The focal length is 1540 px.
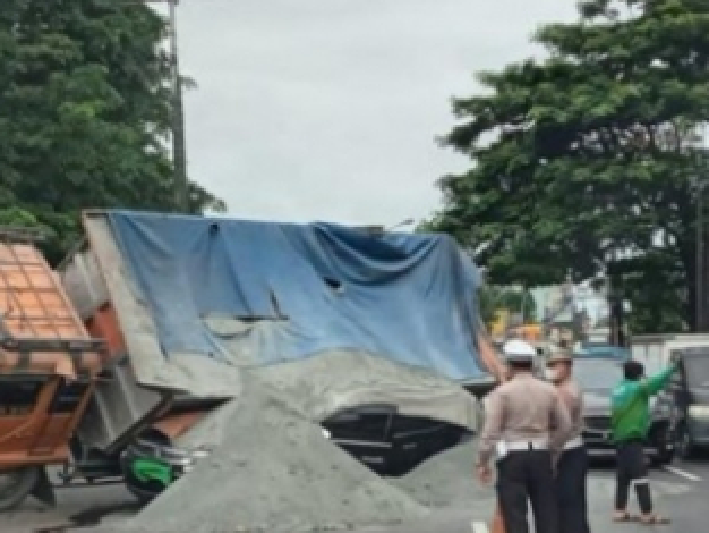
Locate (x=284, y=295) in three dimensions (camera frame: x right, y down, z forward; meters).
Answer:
(-0.83, 0.35, 18.21)

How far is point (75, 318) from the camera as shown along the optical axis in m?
16.4

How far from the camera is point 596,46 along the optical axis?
41.2 metres

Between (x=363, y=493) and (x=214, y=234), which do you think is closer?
(x=363, y=493)

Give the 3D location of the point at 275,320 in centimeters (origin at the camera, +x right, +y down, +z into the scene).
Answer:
(-92, 63, 1789)

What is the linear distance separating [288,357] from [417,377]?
5.50ft

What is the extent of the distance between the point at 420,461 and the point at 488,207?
25.3 m

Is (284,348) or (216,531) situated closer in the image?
(216,531)

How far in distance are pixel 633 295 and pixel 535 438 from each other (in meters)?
34.4

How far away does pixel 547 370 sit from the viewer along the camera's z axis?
13.3 meters

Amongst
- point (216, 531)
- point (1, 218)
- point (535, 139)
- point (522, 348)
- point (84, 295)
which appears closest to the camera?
point (522, 348)

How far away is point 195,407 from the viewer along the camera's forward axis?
53.6 ft

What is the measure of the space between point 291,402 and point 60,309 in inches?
106

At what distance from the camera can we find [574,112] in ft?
132

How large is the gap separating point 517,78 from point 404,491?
2711 cm

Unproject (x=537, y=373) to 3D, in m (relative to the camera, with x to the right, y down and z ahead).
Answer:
(1.49, 0.87, 12.65)

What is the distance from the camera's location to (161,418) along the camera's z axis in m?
16.4

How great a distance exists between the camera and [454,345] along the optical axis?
64.8ft

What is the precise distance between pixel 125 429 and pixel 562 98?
26.4m

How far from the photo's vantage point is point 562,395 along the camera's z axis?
11.9 meters

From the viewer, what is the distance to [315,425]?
16023 mm

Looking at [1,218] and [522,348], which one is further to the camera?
[1,218]

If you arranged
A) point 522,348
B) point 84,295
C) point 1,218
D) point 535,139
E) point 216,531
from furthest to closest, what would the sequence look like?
point 535,139 → point 1,218 → point 84,295 → point 216,531 → point 522,348
